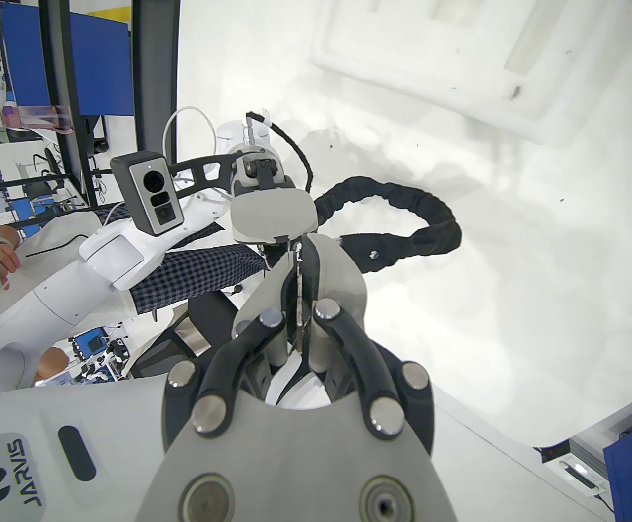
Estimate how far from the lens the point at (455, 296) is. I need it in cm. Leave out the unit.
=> 34.7
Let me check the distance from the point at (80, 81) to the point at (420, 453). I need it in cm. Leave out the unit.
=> 234.7
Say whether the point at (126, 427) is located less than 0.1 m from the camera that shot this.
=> no
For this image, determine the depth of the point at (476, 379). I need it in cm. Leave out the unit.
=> 36.3
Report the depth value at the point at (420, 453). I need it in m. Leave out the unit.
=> 0.051
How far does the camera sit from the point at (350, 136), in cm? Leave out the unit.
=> 36.5
